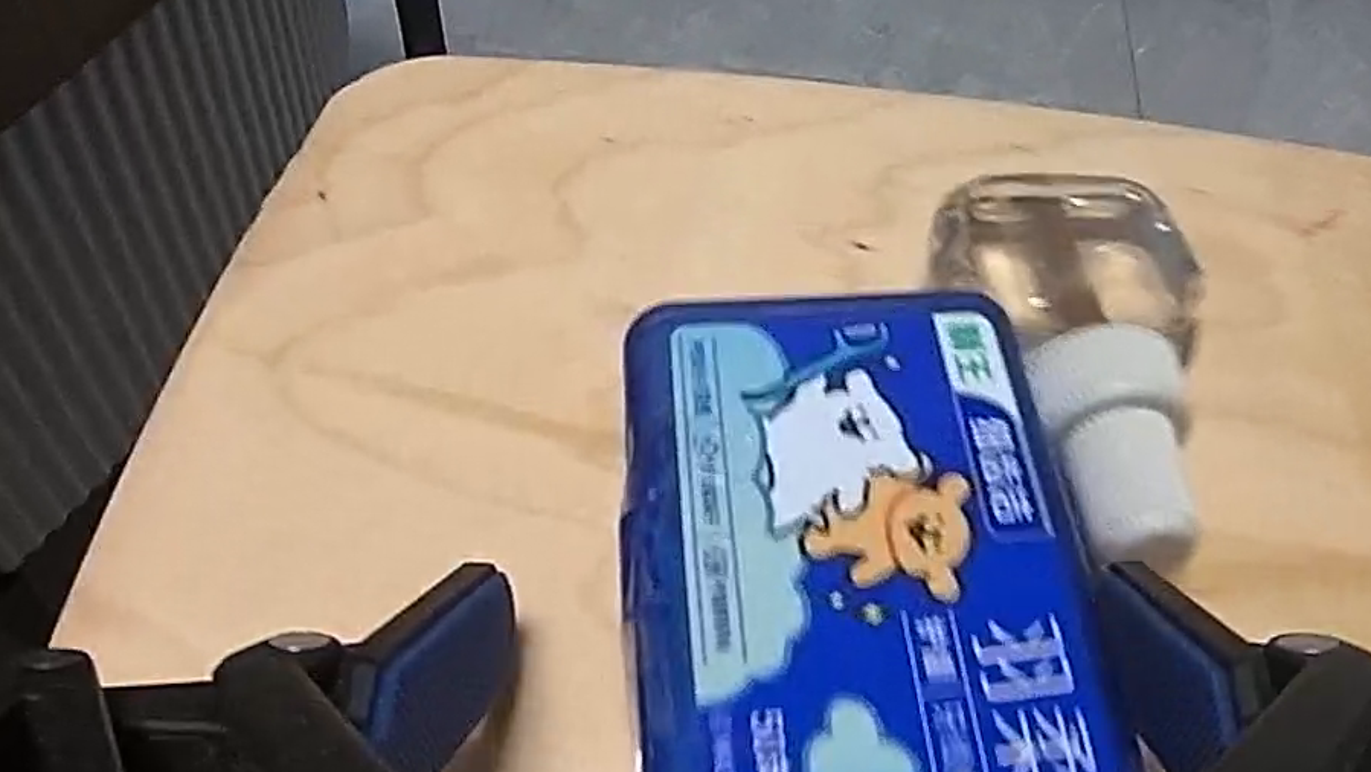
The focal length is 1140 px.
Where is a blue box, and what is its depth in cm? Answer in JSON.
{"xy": [879, 594], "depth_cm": 13.4}
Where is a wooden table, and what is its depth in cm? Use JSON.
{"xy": [444, 258], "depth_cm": 21.3}
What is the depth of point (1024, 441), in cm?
15.2
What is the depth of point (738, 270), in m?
0.216
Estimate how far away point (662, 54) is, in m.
0.910
